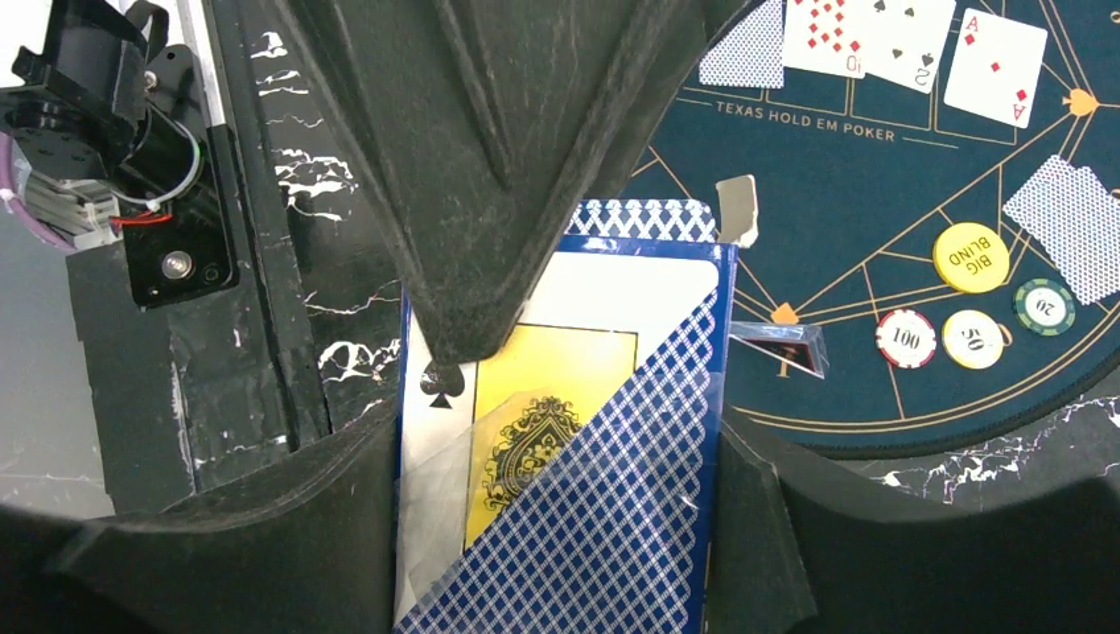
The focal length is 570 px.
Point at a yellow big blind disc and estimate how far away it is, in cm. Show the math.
Location: (970, 250)
Endpoints: (934, 257), (1009, 257)
Size in pixels = 1009 - 934 = 75 px
Real size ≈ 5.3 cm
Distance from the camera = focal length * real size / size in pixels = 570 * 5.3 / 75 = 40.3 cm
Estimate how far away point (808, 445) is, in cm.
36.9
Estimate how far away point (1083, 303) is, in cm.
39.0
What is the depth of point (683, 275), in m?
0.108
